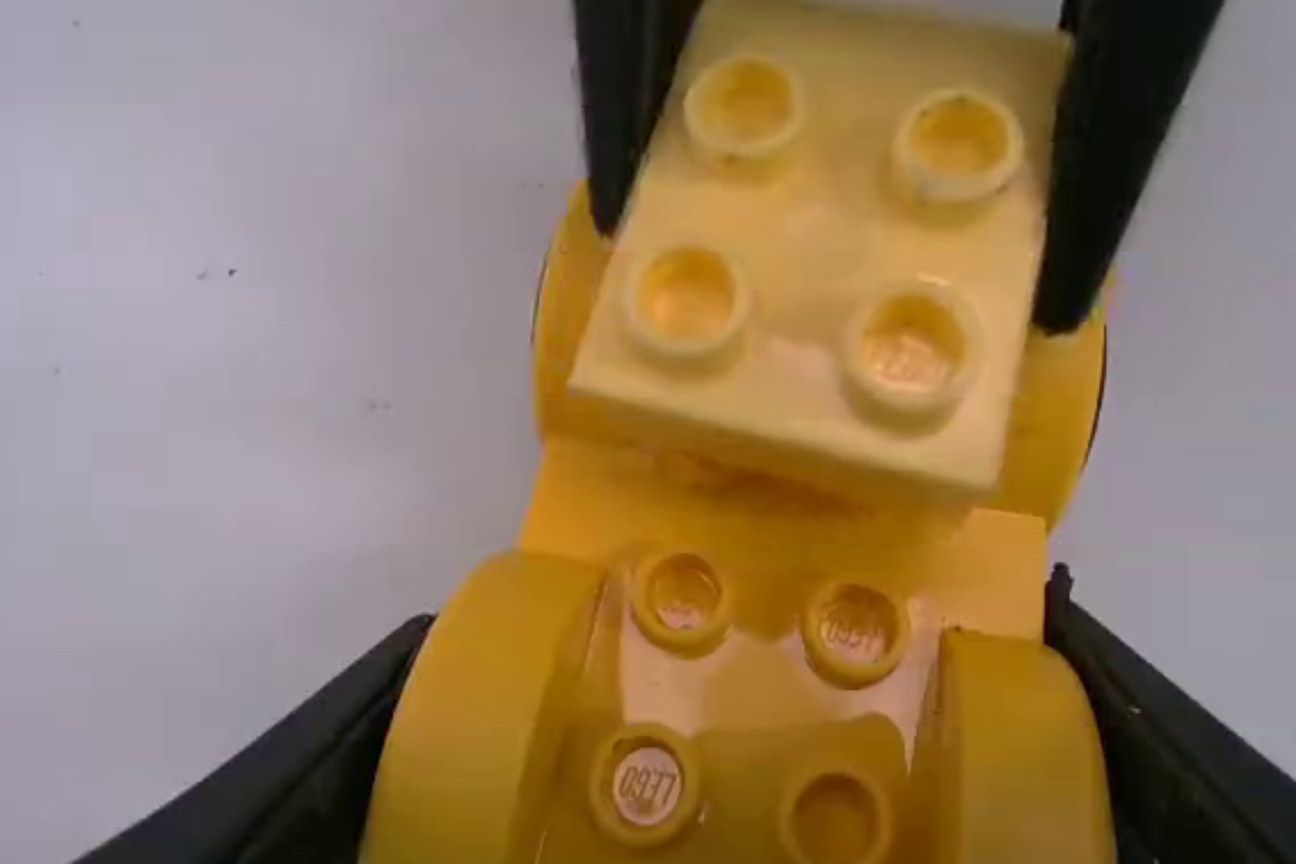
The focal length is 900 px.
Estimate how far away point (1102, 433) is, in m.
0.112
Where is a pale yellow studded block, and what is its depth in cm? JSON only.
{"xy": [817, 296], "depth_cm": 6.9}
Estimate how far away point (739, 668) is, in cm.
8.0
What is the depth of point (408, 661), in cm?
8.0
